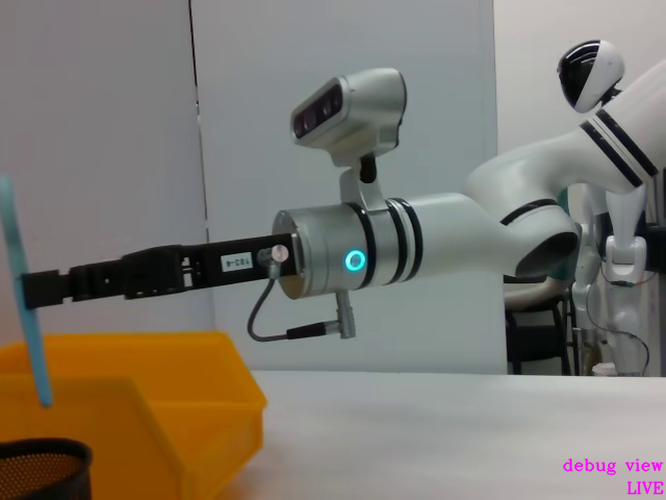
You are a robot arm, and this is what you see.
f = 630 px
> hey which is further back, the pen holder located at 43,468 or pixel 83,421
Pixel 83,421.
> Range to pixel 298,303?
~0.863 m.
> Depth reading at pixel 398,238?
~0.456 m.
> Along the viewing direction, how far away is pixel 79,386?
~0.417 m.
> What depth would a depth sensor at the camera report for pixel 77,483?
~0.299 m.
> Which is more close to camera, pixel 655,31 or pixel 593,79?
Pixel 593,79.
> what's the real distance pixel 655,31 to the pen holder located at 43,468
~2.492 m.
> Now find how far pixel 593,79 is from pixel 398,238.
~1.767 m.
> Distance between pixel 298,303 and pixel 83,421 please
~0.461 m.
